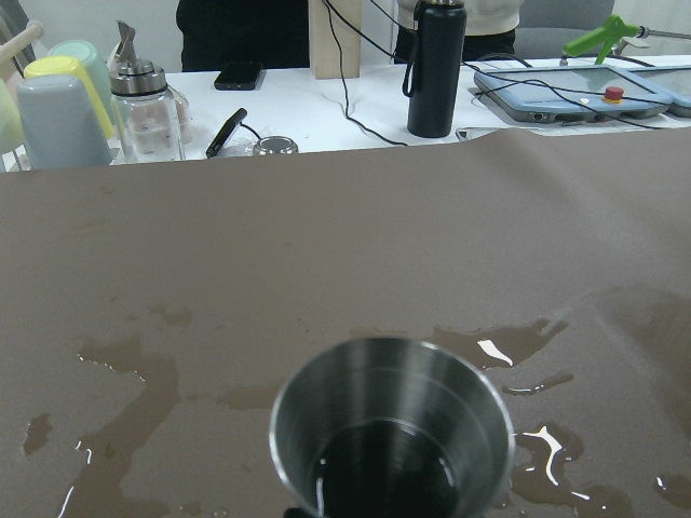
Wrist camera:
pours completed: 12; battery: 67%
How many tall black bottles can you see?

One

distance camera pixel 569,157
A rough figure will do. Say it as you would aloud.

forty-nine centimetres

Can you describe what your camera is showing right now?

A metal cup with dark-looking liquid in it is held above a brown surface with puddles on it, and behind it is a white table with cups, a glass dispenser, a black bottle, a phone and cables, with people beyond.

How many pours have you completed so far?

12 pours

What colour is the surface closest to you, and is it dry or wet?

Brown, with wet patches

Looking at this photo, what's the depth of the spot @ 390,432? A rough figure will do. Say it as you would aloud.

eighteen centimetres

